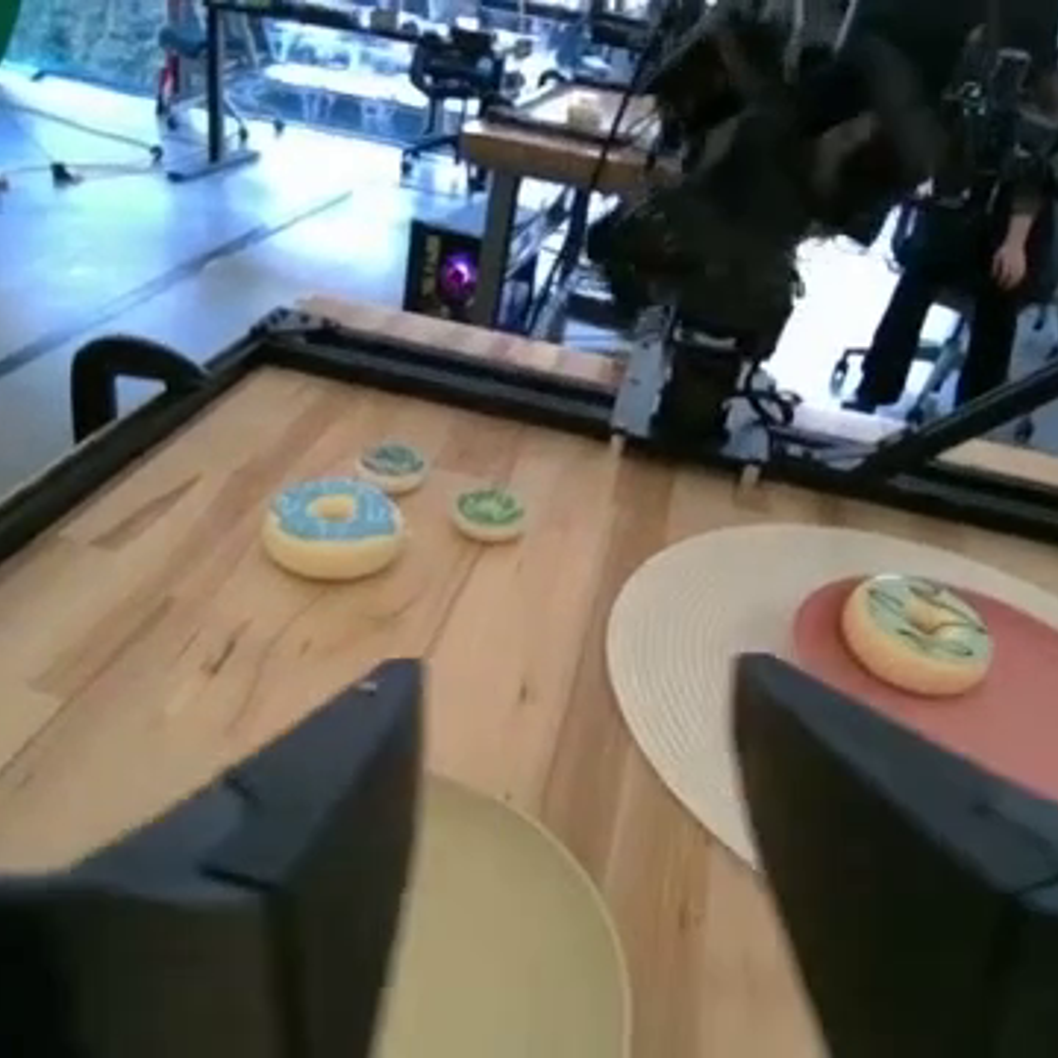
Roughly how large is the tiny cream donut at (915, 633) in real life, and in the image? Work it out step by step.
True span ≈ 7.9 cm
Edges: (848, 600), (984, 668)
Apparent span = √((984 − 848)² + (668 − 600)²) = 152 px
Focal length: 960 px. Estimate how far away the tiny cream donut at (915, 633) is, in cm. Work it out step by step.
Depth = focal length × true span / apparent span = 960 × 7.9 / 152 = 49.9 cm
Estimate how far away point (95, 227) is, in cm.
371.7
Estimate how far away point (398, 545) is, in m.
0.572
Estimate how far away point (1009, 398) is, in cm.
70.7
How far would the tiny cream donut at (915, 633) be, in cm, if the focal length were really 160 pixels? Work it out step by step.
Depth = focal length × true span / apparent span = 160 × 7.9 / 152 = 8.3 cm
